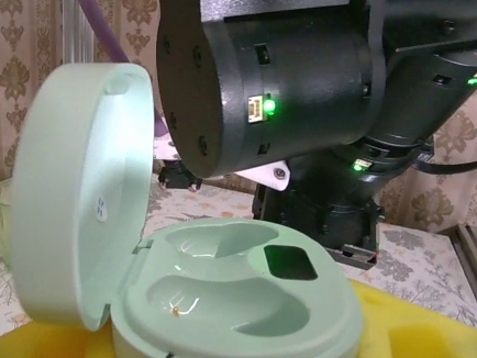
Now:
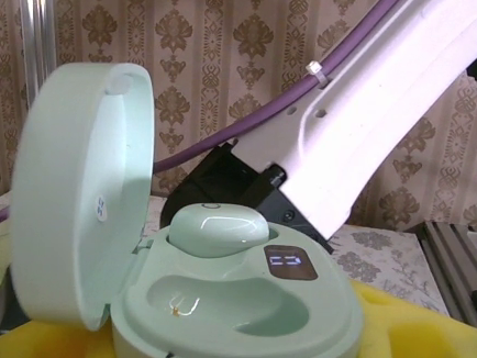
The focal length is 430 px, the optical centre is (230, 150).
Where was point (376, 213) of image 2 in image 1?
[408, 213]
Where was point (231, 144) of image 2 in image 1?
moved
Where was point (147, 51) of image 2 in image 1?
hidden
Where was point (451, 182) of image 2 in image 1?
out of view
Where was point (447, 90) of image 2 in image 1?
out of view
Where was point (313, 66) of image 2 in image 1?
moved
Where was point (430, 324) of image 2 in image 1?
on the gripper
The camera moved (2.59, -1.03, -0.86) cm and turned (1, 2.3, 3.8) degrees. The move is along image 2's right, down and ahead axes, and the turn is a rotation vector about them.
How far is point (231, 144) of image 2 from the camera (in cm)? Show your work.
In image 1: it moved, so can't triangulate
Depth ~ 24.6 cm
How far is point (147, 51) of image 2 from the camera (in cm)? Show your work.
In image 1: hidden, so can't triangulate
Depth ~ 77.0 cm
